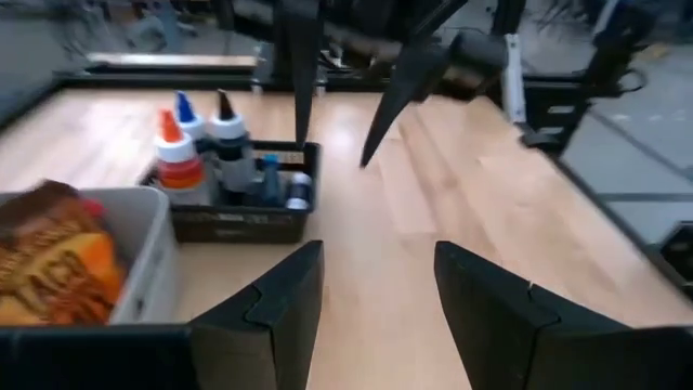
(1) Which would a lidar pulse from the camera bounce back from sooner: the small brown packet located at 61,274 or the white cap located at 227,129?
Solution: the small brown packet
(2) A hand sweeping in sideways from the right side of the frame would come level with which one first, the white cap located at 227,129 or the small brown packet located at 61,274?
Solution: the white cap
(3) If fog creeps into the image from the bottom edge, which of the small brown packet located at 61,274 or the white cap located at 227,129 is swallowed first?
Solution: the small brown packet
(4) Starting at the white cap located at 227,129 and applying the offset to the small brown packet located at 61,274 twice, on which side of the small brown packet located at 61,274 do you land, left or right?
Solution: left
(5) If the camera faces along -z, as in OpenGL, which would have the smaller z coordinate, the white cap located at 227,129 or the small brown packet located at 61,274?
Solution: the white cap
